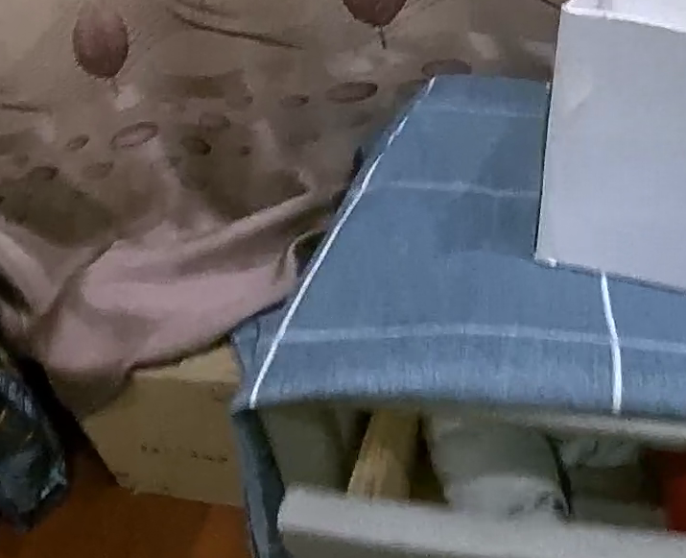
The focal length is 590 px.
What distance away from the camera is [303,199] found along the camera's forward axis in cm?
61.5

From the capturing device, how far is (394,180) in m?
0.334

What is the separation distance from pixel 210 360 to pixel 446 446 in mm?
334

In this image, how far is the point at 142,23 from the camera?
524mm

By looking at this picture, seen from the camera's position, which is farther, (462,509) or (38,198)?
(38,198)

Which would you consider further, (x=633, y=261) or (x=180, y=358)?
(x=180, y=358)

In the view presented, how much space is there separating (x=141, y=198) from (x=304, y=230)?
0.662ft

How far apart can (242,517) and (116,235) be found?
0.382 meters

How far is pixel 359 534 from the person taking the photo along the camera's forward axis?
185 mm

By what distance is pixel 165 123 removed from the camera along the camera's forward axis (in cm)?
59.8

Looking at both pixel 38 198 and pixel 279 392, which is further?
pixel 38 198

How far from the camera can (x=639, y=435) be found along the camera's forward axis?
0.582 ft

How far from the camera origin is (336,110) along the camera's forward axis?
1.830 ft

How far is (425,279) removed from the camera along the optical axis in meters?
0.252

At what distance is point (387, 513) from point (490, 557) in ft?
0.128

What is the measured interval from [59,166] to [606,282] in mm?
596

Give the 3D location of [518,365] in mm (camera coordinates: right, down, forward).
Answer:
(60, 29, 194)

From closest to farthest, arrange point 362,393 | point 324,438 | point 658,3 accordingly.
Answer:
point 362,393 → point 324,438 → point 658,3

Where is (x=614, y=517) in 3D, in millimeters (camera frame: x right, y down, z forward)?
(133, 115, 251)

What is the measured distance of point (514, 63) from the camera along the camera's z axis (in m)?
0.502

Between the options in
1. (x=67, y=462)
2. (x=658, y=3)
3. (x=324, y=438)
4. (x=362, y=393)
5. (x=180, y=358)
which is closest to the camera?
(x=362, y=393)

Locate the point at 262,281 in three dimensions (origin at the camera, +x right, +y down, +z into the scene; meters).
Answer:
(-0.083, 0.001, 0.611)

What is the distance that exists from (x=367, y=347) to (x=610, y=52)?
142 mm
